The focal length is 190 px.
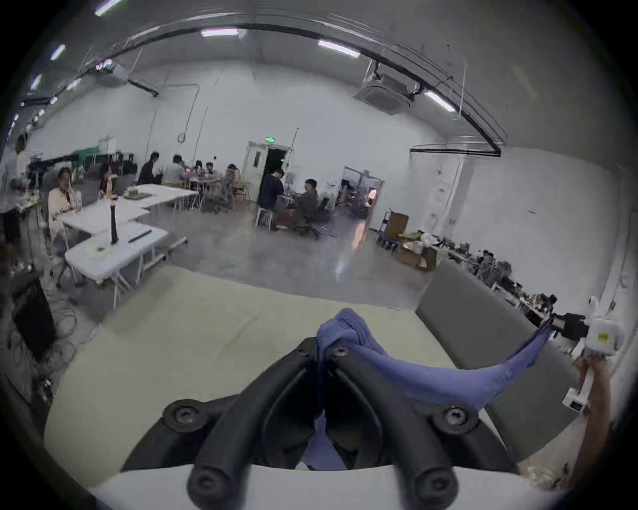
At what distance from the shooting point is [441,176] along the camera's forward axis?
6.465 m

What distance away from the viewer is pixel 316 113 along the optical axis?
5.303 meters

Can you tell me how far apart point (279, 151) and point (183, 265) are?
5.305 meters

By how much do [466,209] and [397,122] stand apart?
424.8 centimetres

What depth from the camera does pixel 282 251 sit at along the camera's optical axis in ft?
10.406

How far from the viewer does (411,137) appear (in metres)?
5.945

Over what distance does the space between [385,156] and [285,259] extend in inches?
230.36

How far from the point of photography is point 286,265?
2.741 m

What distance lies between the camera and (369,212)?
23.117 feet

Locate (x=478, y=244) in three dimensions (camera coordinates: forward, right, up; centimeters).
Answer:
(508.6, 558.2, 38.0)

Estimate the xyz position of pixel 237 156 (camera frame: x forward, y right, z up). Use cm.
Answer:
(554.1, -279.7, 340.6)

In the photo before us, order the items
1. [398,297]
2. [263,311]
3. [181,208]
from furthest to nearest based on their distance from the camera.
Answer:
[181,208], [398,297], [263,311]

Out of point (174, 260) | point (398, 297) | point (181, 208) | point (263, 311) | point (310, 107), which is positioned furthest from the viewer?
point (310, 107)

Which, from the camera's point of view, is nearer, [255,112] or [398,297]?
[398,297]

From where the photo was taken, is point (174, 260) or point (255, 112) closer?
point (174, 260)

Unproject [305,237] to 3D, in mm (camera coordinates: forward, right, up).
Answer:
(4220, -302, 407)

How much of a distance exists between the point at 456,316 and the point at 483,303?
0.228 meters

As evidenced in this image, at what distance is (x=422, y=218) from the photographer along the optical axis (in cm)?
744.6

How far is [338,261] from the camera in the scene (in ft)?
11.416

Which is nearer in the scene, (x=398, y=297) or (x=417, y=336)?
(x=417, y=336)

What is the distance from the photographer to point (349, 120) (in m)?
5.531

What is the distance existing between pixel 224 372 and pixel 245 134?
6892mm

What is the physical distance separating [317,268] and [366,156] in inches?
207.03
